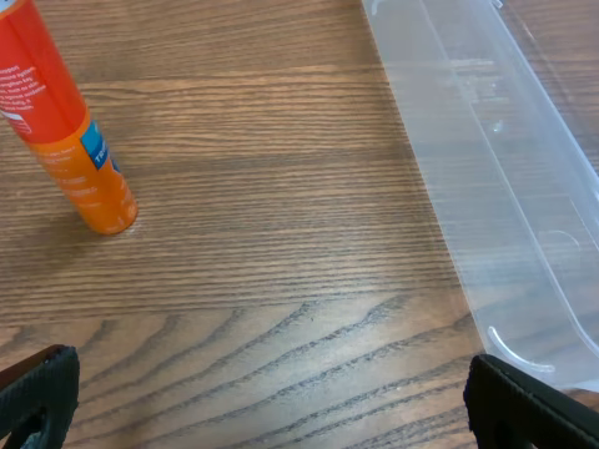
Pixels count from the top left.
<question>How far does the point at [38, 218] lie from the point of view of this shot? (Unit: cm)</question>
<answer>Estimated at 21 centimetres.</answer>
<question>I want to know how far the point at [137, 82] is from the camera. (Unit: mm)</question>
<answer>Around 260 millimetres.</answer>
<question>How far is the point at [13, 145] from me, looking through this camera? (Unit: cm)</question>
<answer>The camera is 23 centimetres from the point at [13, 145].</answer>
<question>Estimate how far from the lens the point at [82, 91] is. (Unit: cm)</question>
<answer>It's roughly 25 centimetres from the lens.</answer>
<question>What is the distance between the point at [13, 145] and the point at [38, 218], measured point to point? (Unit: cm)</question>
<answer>Close to 6 centimetres.</answer>
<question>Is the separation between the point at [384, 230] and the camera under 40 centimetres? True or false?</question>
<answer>True.</answer>
